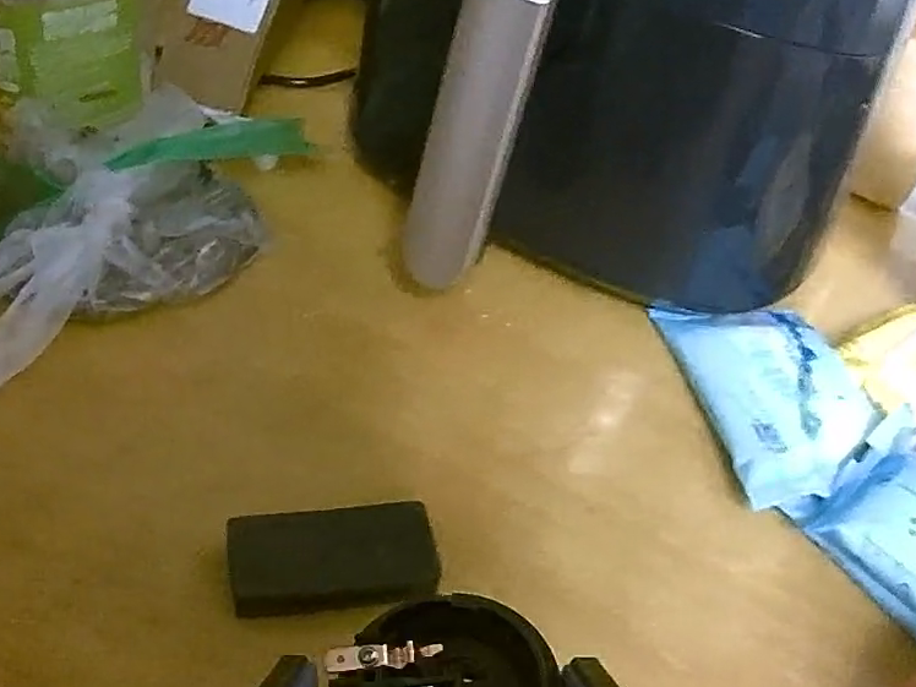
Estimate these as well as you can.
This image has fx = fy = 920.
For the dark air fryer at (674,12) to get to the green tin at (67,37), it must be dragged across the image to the left.
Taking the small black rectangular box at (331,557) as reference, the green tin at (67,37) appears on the left side in the photo.
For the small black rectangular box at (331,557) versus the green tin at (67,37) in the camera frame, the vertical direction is down.
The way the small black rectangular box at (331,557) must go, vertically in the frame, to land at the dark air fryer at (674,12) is up.
